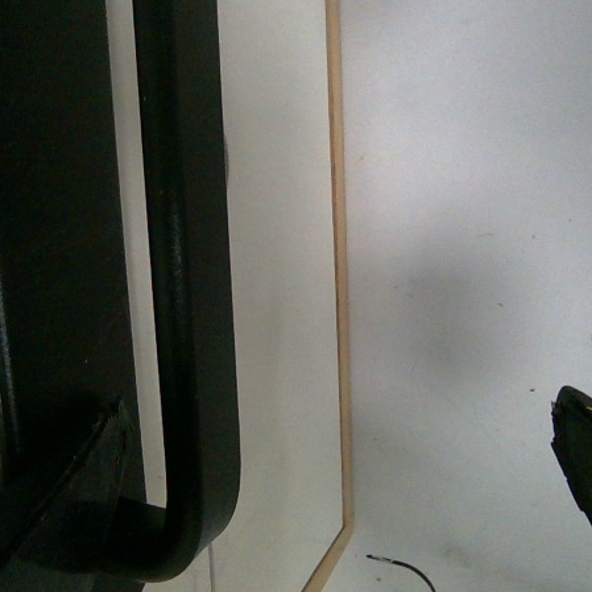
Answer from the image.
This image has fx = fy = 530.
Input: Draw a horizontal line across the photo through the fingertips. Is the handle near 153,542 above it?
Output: No.
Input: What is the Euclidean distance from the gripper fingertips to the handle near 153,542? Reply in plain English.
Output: The distance separating the handle near 153,542 from the fingertips is 4.0 cm.
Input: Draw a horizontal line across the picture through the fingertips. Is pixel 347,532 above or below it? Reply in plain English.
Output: Pixel 347,532 appears below the fingertips in the picture.
